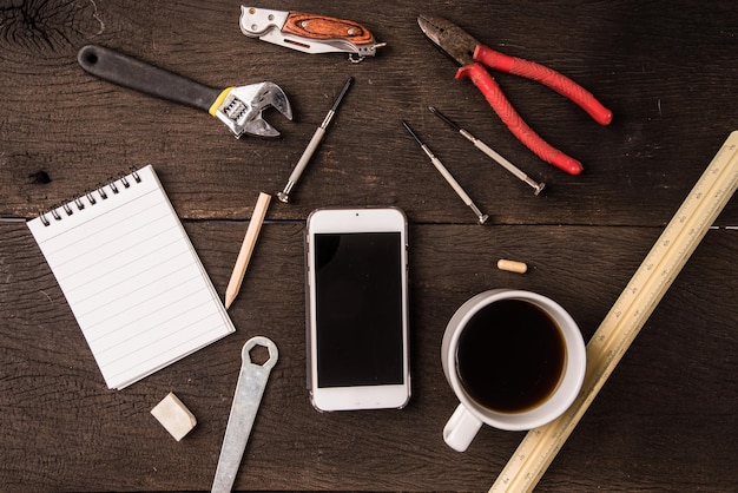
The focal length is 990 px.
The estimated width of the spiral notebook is 94 mm.
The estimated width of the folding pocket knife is 27 mm.
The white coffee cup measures 95 mm across.
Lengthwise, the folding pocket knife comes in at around 101 mm.
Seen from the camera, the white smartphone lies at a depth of 689 mm.
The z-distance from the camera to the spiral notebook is 689 mm.
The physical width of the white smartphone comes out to 69 mm.
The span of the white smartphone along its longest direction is 138 mm.
